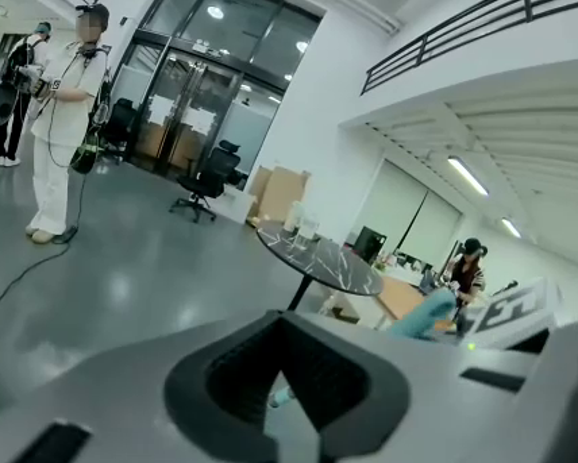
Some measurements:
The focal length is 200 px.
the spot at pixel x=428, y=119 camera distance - 217 cm
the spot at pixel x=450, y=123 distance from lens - 183 cm
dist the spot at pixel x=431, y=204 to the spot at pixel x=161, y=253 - 542 cm
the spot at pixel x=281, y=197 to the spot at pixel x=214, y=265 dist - 218 cm
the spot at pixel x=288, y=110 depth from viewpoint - 328 cm
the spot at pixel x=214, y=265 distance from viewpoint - 185 cm
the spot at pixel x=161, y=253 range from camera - 160 cm
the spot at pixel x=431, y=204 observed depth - 438 cm
